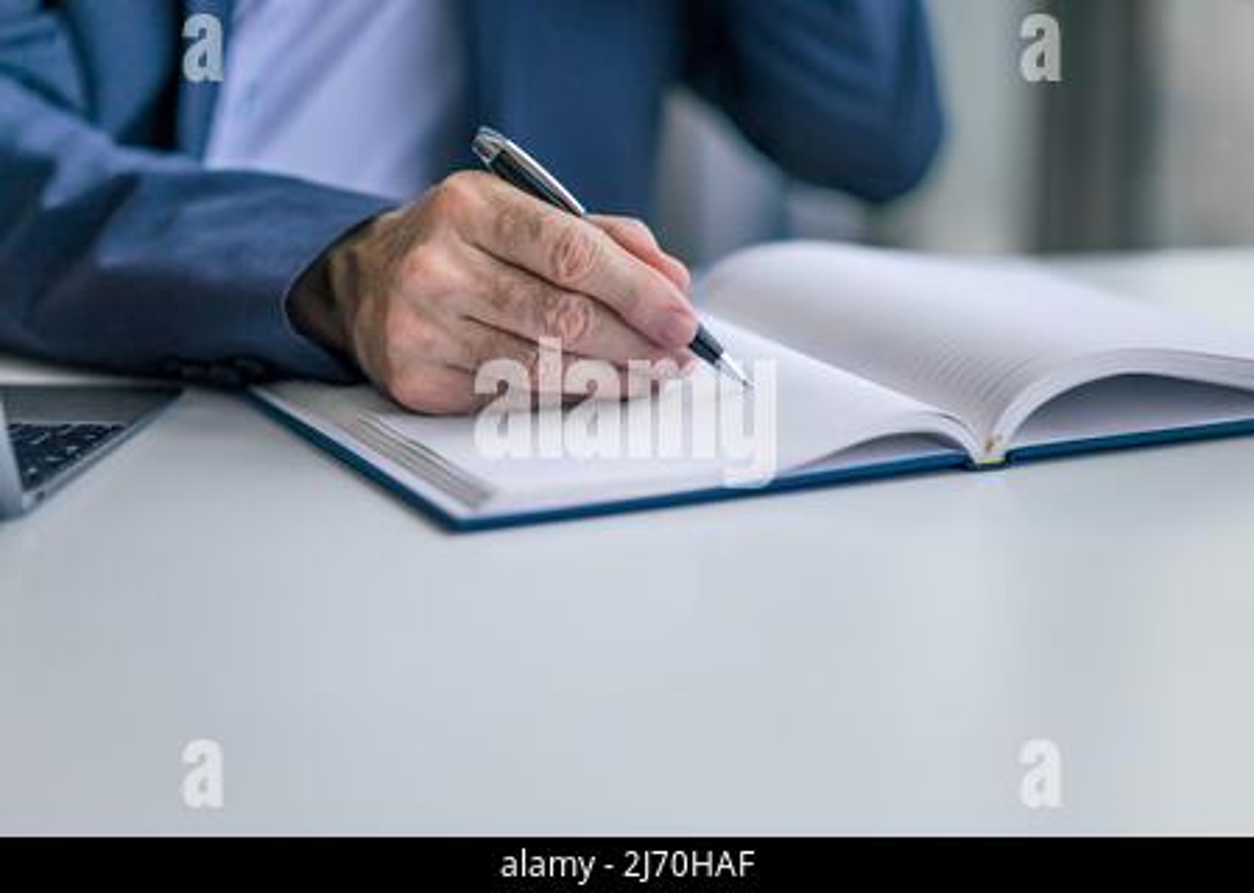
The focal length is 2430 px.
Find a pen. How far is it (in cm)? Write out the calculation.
Location: (562, 199)
Endpoints: (478, 132), (749, 386)
Size in the image = √((749 − 478)² + (386 − 132)²) = 371 px
Actual size ≈ 11.8 cm
Depth = focal length × actual size / size in the image = 2430 × 11.8 / 371 = 77.3 cm
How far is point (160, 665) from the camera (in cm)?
59.6
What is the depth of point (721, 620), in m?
0.62
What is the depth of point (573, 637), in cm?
61.0
